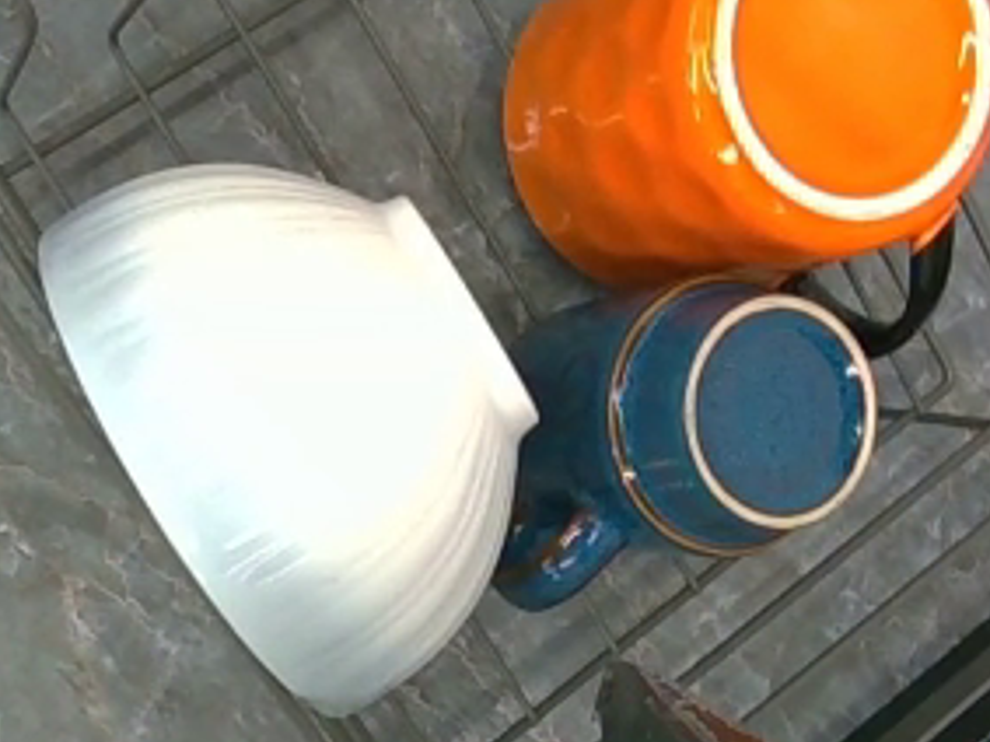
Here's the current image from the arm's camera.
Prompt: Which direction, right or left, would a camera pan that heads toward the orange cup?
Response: right

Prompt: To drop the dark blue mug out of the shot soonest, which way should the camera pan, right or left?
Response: left

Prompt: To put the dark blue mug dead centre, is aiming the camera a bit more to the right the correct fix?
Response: yes

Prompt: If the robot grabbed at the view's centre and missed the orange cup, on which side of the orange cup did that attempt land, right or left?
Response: left

